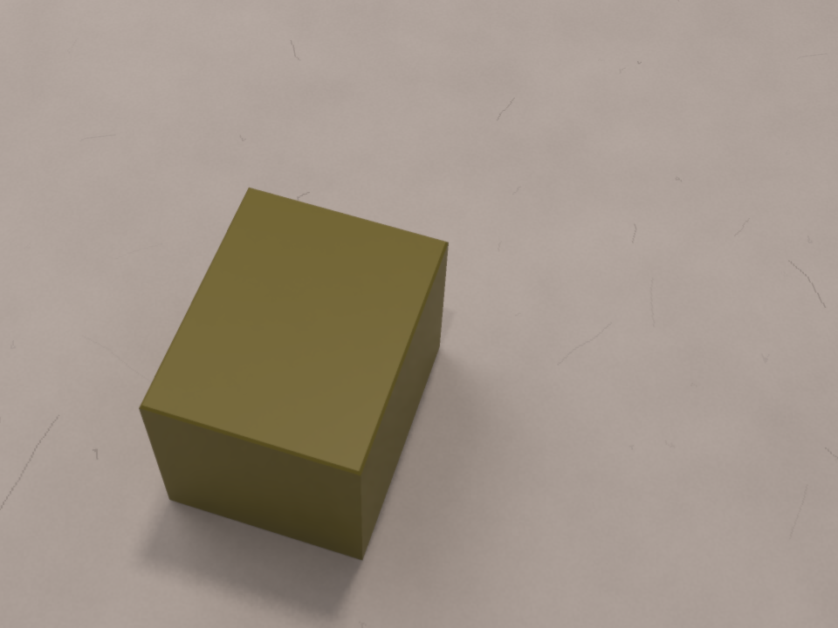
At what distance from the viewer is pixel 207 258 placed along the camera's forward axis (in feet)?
1.050

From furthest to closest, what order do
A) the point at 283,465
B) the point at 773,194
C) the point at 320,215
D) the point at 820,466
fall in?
1. the point at 773,194
2. the point at 820,466
3. the point at 320,215
4. the point at 283,465

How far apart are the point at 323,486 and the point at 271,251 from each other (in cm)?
5.2

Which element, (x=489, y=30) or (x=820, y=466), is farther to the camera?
(x=489, y=30)

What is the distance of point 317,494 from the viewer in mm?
255

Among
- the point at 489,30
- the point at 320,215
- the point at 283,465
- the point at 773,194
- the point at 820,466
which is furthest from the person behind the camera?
the point at 489,30

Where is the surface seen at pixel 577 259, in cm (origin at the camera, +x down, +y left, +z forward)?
(-1.4, -4.1, 32.3)

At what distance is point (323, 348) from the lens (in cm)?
25.5

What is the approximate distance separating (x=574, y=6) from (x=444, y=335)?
0.396ft

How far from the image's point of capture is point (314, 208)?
273 millimetres

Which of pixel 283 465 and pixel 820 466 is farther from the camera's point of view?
pixel 820 466

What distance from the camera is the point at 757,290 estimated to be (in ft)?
1.049

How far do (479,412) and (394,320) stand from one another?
0.162 ft

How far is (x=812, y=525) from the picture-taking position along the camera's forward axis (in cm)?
28.6

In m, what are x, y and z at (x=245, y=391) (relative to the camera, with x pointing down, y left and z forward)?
(0.015, 0.034, 0.249)

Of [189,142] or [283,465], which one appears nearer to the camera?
[283,465]

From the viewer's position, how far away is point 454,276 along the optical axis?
319mm

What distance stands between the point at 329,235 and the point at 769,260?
0.122m

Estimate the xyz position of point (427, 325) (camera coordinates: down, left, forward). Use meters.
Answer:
(0.003, -0.002, 0.274)

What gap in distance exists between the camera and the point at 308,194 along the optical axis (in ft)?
1.089

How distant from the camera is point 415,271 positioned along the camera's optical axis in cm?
26.5

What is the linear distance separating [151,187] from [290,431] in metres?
0.113
